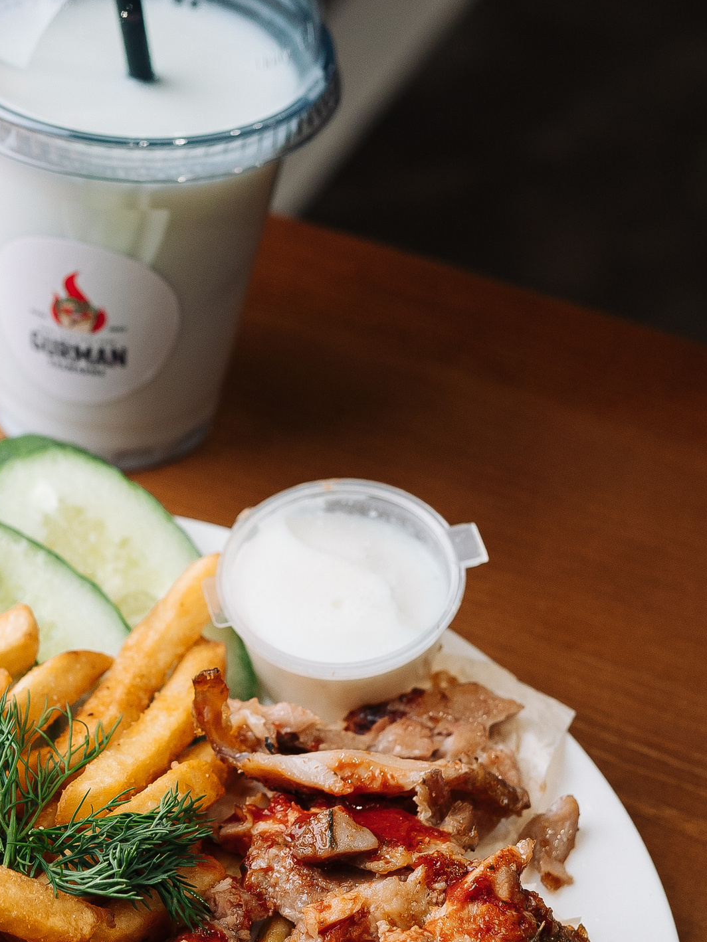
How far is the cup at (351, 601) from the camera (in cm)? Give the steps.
Opposite edges: (388, 486), (280, 700)
True span ≈ 5.3 cm
Span in the image = √((388 - 280)² + (700 - 486)²) = 240 px
Focal length ≈ 2480 px
Depth = focal length × true span / span in the image = 2480 × 5.3 / 240 = 54.8 cm
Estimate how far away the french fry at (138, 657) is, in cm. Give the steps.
Opposite edges: (213, 554), (79, 730)
True span ≈ 4.8 cm
Span in the image = √((213 - 79)² + (730 - 554)²) = 221 px
Depth = focal length × true span / span in the image = 2480 × 4.8 / 221 = 53.9 cm
